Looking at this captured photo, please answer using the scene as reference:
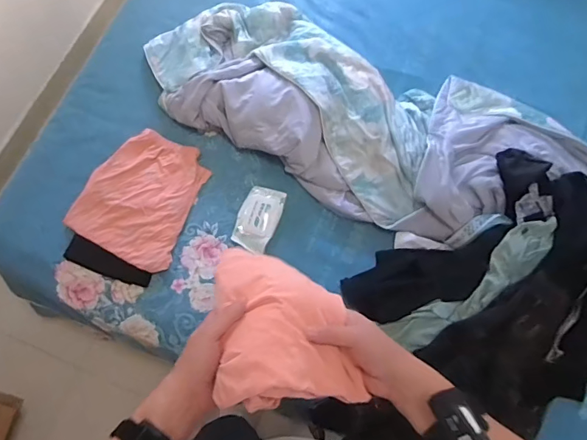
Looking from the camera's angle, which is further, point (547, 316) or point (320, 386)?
point (547, 316)

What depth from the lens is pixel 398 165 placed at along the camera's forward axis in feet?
3.54

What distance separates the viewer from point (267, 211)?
104.9cm

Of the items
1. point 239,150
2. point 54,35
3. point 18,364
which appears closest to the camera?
point 239,150

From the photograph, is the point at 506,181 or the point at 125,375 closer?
the point at 506,181

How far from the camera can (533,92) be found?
134.5cm

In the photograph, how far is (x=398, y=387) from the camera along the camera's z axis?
48.9 cm

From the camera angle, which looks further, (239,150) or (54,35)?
(54,35)

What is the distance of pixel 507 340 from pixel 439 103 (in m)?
0.62

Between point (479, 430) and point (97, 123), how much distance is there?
3.359 ft

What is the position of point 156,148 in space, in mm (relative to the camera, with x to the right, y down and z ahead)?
(-342, -179, 1077)

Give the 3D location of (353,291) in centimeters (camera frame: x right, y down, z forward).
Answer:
(13.2, 16.0, 100.0)

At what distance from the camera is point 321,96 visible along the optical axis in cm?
106.9

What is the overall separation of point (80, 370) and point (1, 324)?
0.957 feet

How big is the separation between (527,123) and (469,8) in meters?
0.43

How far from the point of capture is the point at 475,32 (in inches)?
53.62

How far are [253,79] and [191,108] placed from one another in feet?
0.55

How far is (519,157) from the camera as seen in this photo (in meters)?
1.05

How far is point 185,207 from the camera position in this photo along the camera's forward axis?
1049 millimetres

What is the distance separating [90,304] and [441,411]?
0.81m

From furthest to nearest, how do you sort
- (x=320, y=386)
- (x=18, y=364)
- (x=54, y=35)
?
(x=54, y=35), (x=18, y=364), (x=320, y=386)

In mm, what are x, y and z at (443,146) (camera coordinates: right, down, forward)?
(357, -177, 1084)

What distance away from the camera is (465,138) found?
43.93 inches
